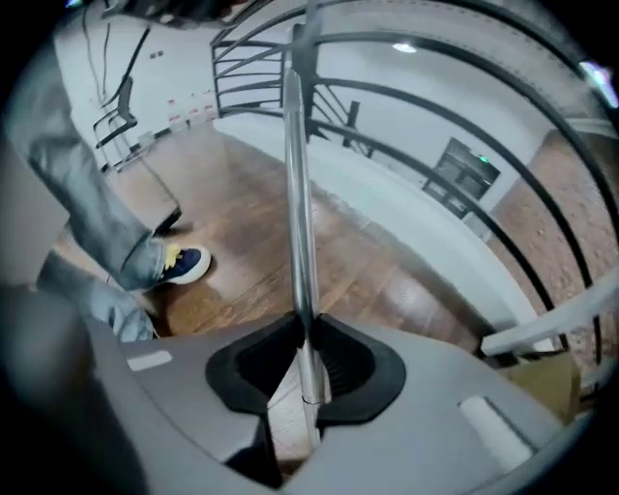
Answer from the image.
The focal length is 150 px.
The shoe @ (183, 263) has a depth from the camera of 33cm.
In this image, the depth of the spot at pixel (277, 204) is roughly 54cm.
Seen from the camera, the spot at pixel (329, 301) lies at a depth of 34cm.
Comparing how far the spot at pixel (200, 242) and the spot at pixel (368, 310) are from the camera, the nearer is the spot at pixel (368, 310).
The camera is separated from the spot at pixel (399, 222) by 45cm.
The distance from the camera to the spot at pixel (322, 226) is 48cm.
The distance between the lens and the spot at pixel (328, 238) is 45cm.
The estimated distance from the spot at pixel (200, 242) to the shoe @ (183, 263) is 11cm.
